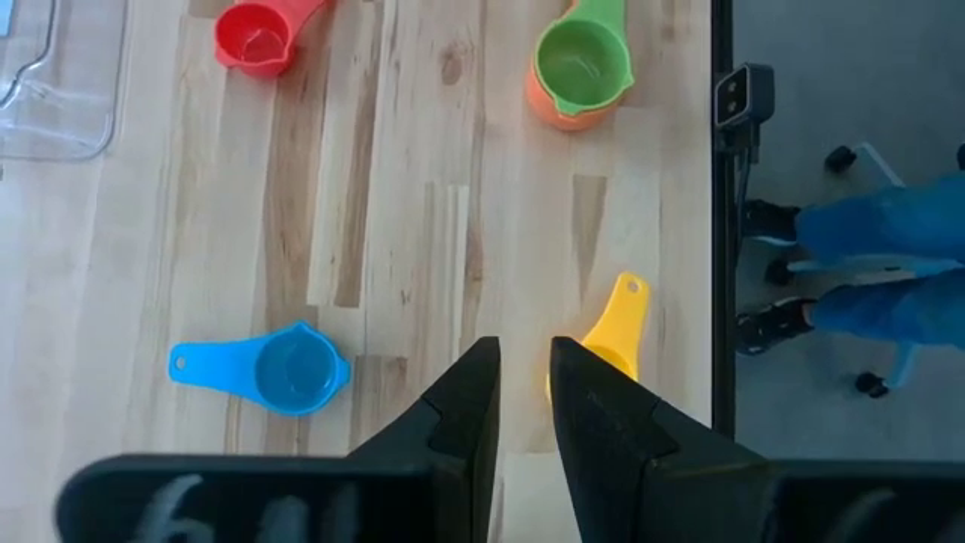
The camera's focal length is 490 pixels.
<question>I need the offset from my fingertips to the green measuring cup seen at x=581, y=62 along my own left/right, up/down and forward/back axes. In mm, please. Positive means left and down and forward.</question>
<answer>(-75, -86, 384)</answer>
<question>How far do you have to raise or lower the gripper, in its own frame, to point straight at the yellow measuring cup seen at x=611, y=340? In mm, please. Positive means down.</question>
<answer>127</answer>
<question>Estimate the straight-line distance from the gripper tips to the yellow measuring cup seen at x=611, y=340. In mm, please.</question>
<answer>298</answer>
